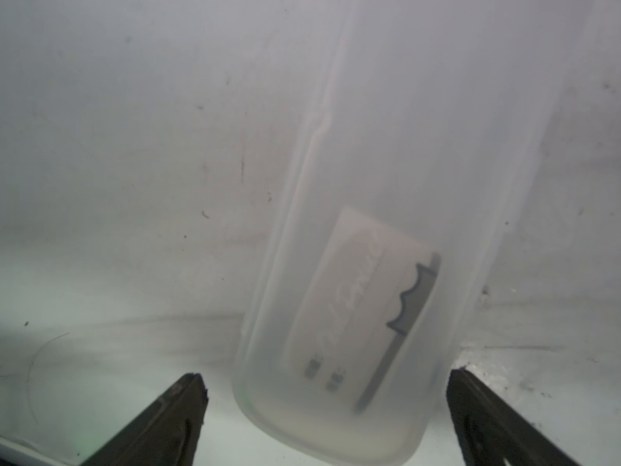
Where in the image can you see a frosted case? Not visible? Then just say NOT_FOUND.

<396, 161>

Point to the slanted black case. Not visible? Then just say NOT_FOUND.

NOT_FOUND

